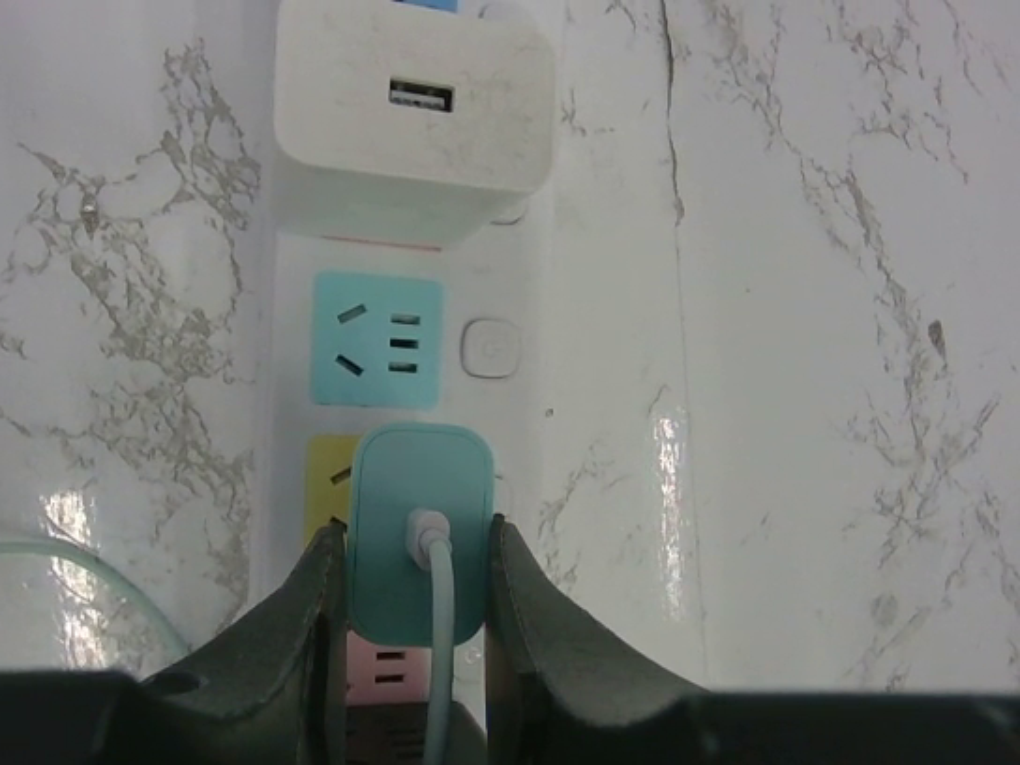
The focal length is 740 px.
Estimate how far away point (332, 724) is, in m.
0.094
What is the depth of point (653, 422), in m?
0.248
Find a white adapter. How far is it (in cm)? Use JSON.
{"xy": [413, 111], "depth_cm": 13.5}
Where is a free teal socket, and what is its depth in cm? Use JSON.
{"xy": [375, 323], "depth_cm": 19.1}
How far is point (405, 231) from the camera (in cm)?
17.5
